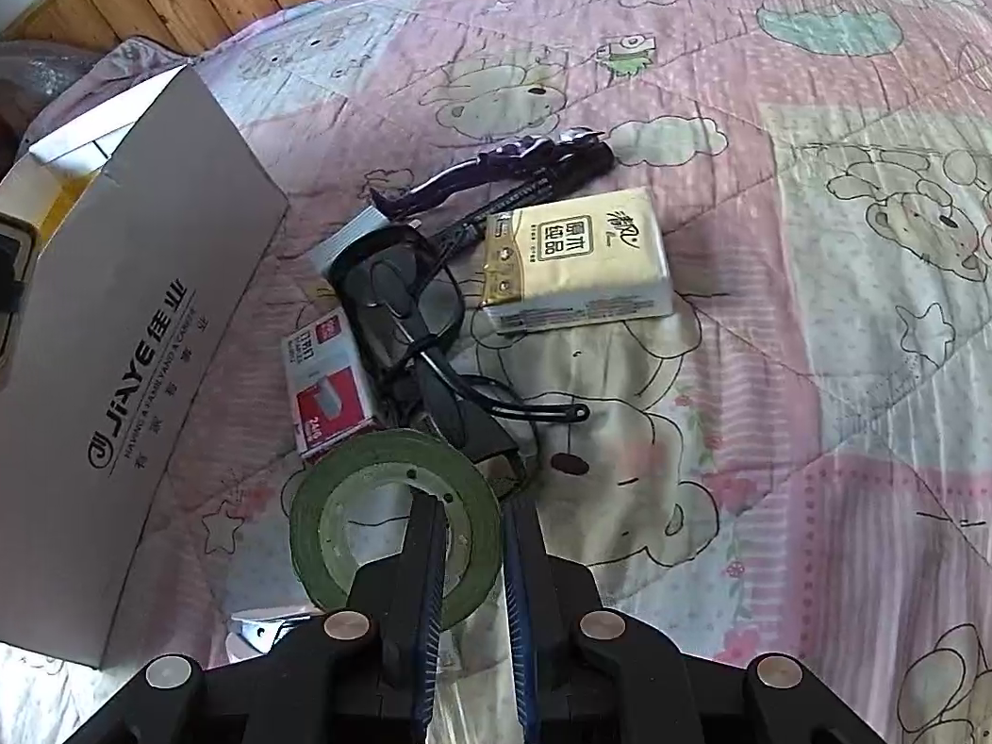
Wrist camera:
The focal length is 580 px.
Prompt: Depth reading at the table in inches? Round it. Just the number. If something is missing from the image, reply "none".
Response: none

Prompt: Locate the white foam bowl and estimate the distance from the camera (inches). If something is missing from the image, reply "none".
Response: none

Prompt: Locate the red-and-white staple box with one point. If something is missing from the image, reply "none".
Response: (325, 375)

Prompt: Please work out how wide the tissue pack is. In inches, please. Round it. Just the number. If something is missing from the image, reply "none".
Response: 3

